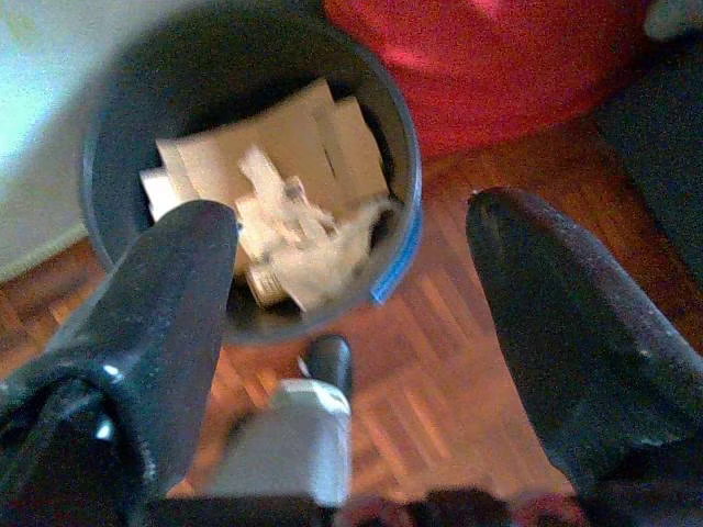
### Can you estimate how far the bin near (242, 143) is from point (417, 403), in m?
About 0.410 meters apart.

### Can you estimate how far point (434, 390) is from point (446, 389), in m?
About 0.016 meters apart.

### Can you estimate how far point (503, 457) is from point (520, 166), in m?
About 0.398 meters apart.

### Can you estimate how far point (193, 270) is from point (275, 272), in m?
About 0.373 meters apart.

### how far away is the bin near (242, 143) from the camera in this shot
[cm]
Approximately 44.2 centimeters.

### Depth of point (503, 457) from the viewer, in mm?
598 millimeters, roughly.

